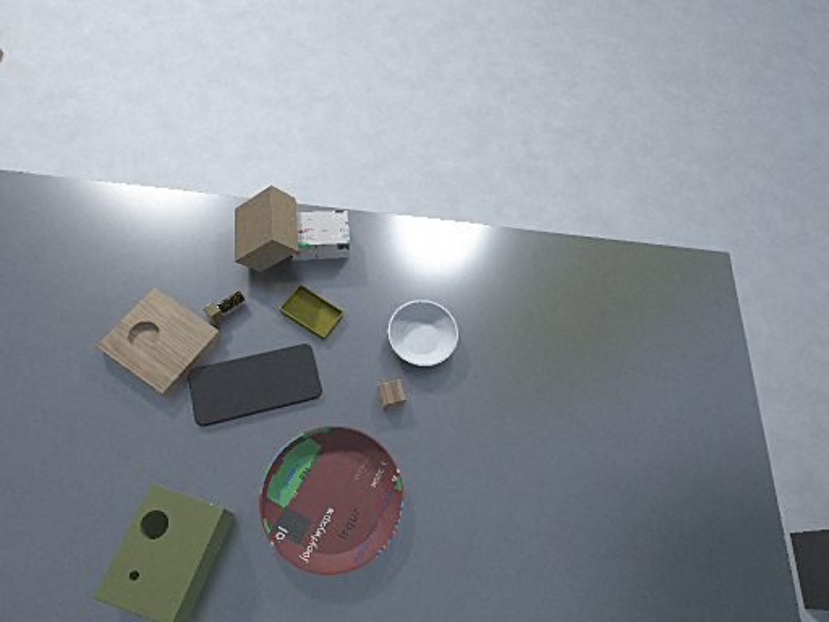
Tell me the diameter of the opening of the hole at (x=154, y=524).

2.7cm.

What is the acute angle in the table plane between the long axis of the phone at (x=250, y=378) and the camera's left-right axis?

16°.

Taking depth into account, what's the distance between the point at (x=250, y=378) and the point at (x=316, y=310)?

11.9cm.

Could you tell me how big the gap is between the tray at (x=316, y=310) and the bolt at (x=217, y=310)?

4.3cm.

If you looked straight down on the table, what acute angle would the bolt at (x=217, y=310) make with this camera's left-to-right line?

41°.

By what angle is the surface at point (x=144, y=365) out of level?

1°.

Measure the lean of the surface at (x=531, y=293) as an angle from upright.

90°.

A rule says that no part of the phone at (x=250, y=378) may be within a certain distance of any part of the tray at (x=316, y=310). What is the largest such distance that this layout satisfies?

1.6cm.

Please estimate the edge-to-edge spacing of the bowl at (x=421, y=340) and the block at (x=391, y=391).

2.3cm.

